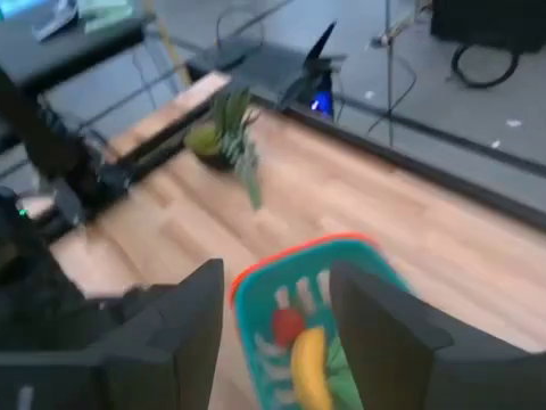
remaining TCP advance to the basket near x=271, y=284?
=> About 26.3 cm.
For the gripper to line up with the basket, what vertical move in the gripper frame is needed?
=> 17.1 cm down.
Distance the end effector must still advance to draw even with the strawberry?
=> About 24.5 cm.
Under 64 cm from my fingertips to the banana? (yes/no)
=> Yes.
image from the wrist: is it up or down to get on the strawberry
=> Down.
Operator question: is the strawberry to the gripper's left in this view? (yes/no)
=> No.
